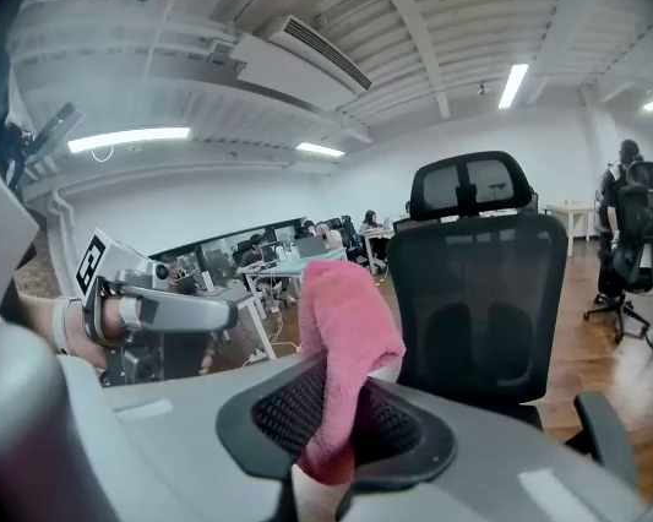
Measure the straight-line distance from the point at (507, 287) to the cloth near (347, 330). Answer: 51.9 centimetres
distance the point at (469, 304) and the point at (404, 259) Answer: 22.7 centimetres
I'd like the distance from the camera to the point at (309, 255). Answer: 218.9 centimetres
camera to the cloth near (347, 330) distance pls Answer: 9.6 centimetres
Where along the depth axis is the point at (507, 287), counting from the camera? Answer: 34.9 centimetres
The point at (241, 147) nearer to the lens than the point at (469, 304)? Answer: No
